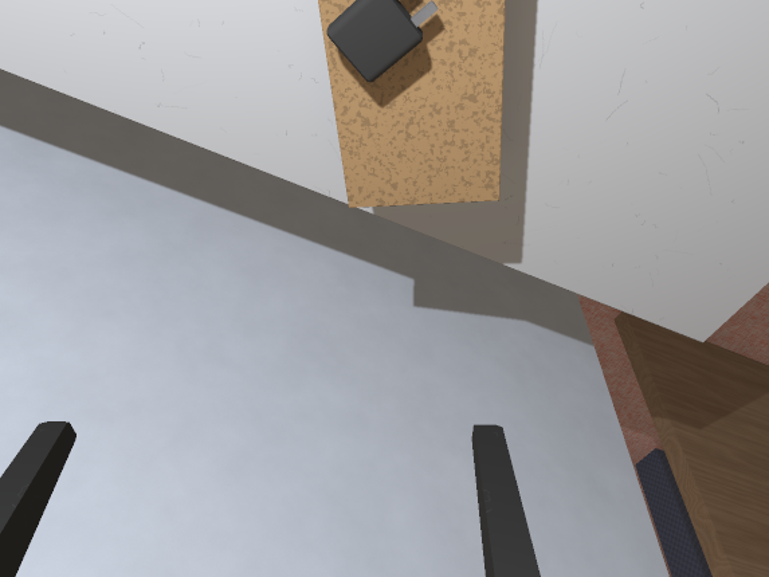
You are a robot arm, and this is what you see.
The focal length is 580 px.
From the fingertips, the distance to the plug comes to 29.8 centimeters.
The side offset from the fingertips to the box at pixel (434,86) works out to 5.4 centimeters to the right.
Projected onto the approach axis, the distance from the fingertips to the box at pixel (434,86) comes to 31.6 centimeters.
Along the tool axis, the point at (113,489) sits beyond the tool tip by 15.8 centimeters.
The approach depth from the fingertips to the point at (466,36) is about 31.7 centimeters.
